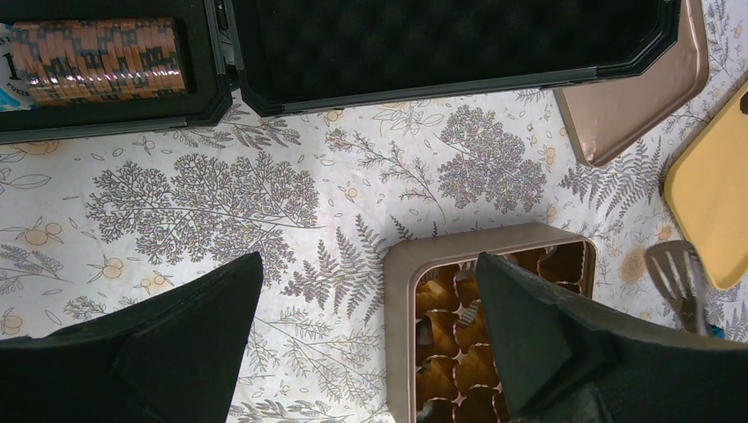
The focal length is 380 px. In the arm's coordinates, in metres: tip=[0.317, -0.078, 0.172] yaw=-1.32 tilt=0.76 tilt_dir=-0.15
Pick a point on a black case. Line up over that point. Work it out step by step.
Black case: at (331, 53)
Where the gripper would land: (302, 204)
Error right in the image ~ 0.007 m
Error up in the image ~ 0.097 m
Image right, in the arm's axes = (cos(yaw), sin(yaw)) = (cos(-1.32), sin(-1.32)) = (0.248, -0.969)
Image up, in the arm's axes = (-sin(yaw), cos(yaw)) = (0.969, 0.248)
Move = error right * image right + error up * image up = 0.007 * (0.248, -0.969) + 0.097 * (0.969, 0.248) = (0.096, 0.017) m
Goal = tip + move = (0.317, -0.078) + (0.096, 0.017) = (0.413, -0.061) m
Distance to move = sqrt(0.096**2 + 0.017**2) = 0.097 m
Already lined up (within 0.02 m)? 0.097 >= 0.02, so no
